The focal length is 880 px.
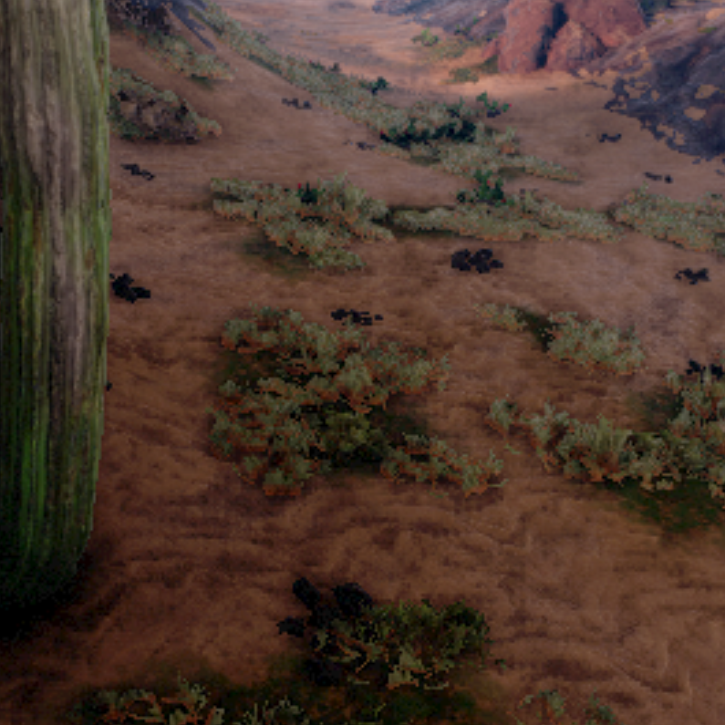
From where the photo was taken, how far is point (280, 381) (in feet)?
23.2

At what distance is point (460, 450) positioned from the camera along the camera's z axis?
6616 millimetres

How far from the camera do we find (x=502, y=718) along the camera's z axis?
13.6 feet

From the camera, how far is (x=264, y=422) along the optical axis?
21.0 feet

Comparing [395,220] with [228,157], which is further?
[228,157]

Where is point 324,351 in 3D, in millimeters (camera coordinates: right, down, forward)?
(-332, -46, 7720)

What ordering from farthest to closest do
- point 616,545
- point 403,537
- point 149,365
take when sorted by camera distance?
point 149,365 → point 616,545 → point 403,537

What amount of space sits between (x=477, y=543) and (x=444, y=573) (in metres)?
0.43

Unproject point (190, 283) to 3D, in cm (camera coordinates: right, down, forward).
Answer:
(-169, -71, 886)

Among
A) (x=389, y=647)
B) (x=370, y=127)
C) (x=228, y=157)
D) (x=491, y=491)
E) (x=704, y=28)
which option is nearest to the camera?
(x=389, y=647)

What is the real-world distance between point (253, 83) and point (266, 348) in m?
11.2

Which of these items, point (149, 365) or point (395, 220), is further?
point (395, 220)

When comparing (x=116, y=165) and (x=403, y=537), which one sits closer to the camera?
(x=403, y=537)

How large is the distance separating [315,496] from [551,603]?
1666 millimetres

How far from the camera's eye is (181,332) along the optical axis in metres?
7.74

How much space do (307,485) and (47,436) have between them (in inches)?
105

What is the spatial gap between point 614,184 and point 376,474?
40.7 feet

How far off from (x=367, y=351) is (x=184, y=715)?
15.7 ft

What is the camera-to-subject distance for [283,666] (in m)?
4.20

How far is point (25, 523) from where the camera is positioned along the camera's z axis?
351 centimetres

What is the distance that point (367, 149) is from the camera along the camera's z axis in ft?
52.9

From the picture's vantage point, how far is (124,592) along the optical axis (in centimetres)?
446

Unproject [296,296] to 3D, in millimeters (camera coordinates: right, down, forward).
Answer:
(-659, -594, 9059)
